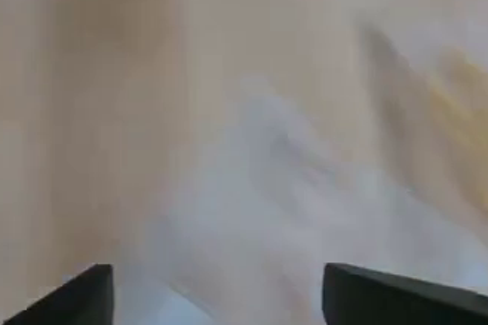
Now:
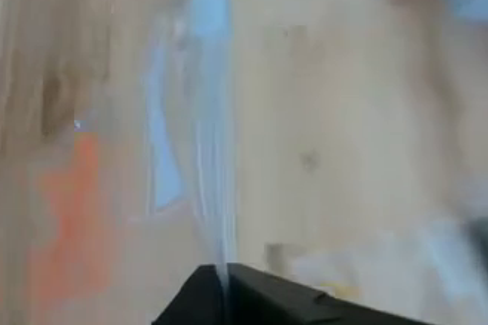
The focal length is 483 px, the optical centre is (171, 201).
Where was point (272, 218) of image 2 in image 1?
[369, 7]
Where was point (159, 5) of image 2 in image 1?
out of view
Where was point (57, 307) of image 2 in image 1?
[142, 139]
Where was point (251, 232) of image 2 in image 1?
[345, 27]
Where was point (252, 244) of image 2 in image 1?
[349, 39]
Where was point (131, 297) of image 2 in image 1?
[217, 118]
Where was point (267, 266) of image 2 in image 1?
[371, 61]
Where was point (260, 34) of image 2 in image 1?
out of view
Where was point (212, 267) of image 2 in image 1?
on the gripper
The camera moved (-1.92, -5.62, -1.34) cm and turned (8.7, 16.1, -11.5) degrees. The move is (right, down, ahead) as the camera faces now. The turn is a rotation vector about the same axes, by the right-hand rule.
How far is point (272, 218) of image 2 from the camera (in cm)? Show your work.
In image 1: (369, 7)
Lens distortion: small
With the camera's turn undone = (369, 7) rotated by (-8.7, -16.1, 11.5) degrees = (242, 124)
Disparity in y = 124 - 218 = -94 px
Pixels from centre = 124 - 201 = -77 px
Depth = (focal length * move down - pixels from centre * move ahead) / disparity = (483 * (-5.62) - (-77) * (-1.34)) / (-94) = (-2714.46 - 103.18) / (-94) = -2817.64 / (-94) = 30.0 cm
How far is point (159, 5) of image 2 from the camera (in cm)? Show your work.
In image 1: out of view, so can't triangulate
Estimated depth: about 30.3 cm
